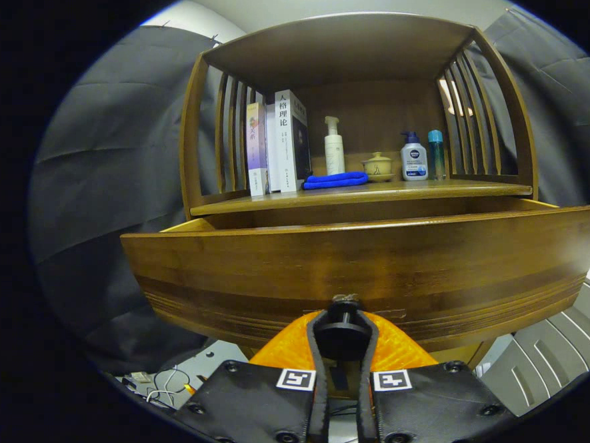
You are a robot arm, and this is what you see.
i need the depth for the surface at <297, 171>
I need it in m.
0.463m.

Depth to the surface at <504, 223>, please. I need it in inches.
I'd estimate 3.8in.

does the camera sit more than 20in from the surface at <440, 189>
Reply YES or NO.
NO.

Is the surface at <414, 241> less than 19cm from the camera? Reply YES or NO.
YES.

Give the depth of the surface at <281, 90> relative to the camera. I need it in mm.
569mm from the camera.

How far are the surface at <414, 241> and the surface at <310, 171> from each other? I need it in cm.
48.9cm or so.

